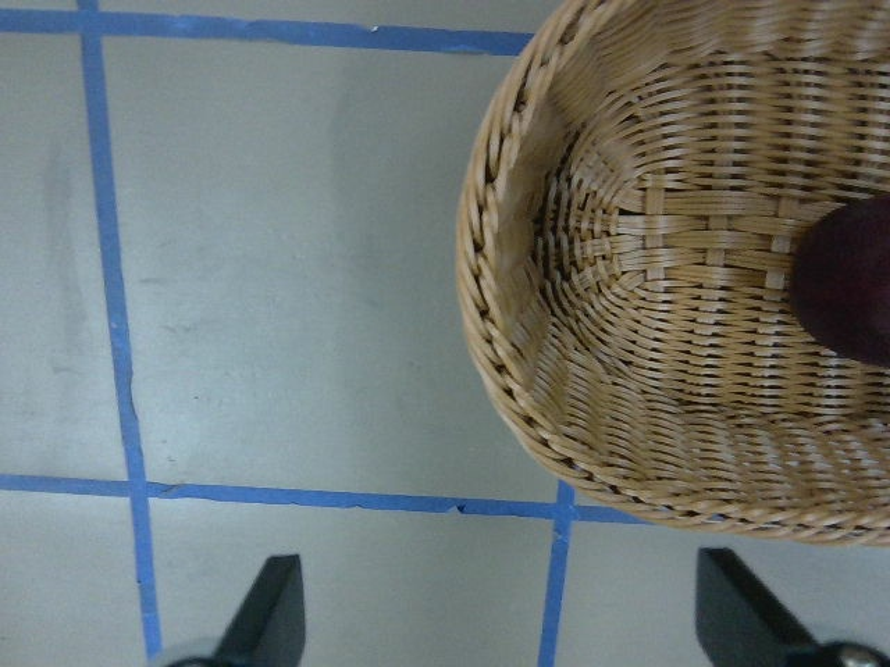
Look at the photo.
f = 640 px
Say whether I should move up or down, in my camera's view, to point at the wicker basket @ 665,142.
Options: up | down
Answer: up
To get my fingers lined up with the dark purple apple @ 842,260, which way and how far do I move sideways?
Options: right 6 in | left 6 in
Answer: right 6 in
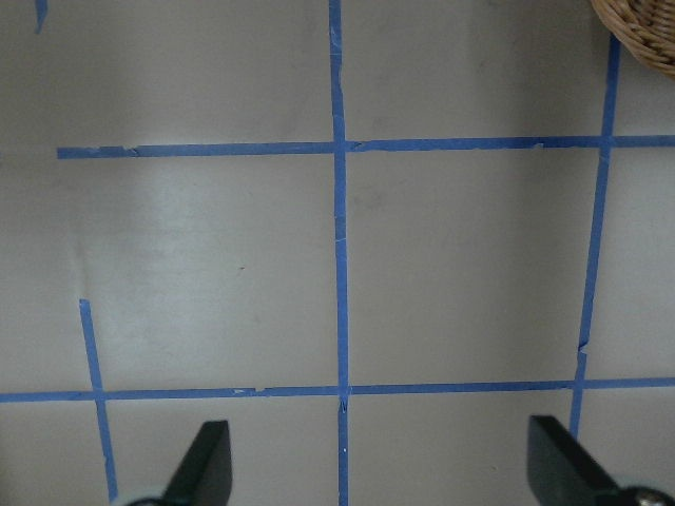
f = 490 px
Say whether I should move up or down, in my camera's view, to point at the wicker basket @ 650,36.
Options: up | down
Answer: up
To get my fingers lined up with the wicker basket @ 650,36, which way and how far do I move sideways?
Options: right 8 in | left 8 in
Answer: right 8 in
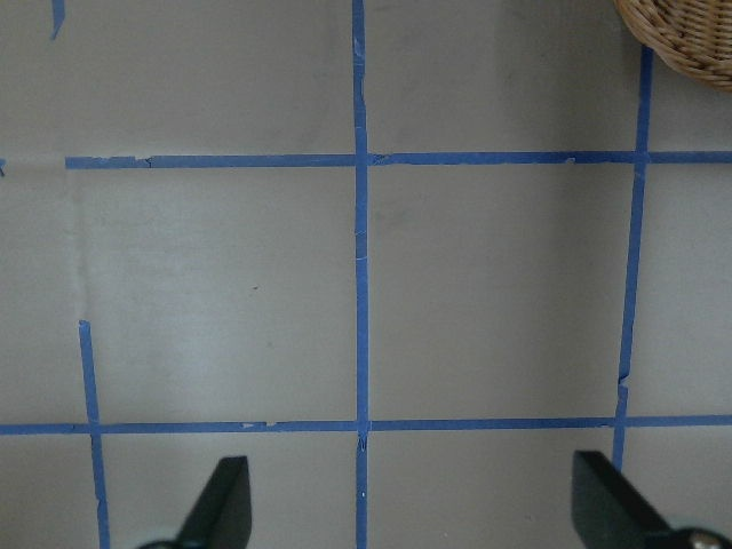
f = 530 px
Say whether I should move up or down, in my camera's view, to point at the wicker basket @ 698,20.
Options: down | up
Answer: up
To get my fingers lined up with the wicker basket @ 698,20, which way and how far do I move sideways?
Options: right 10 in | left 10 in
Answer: right 10 in
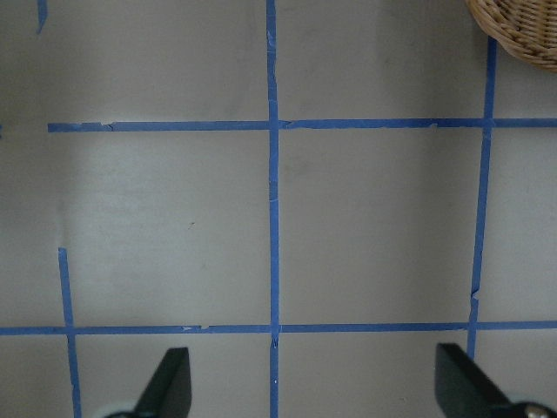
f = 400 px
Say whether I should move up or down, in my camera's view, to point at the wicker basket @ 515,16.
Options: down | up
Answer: up
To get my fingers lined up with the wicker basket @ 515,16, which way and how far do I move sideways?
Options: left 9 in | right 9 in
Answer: right 9 in
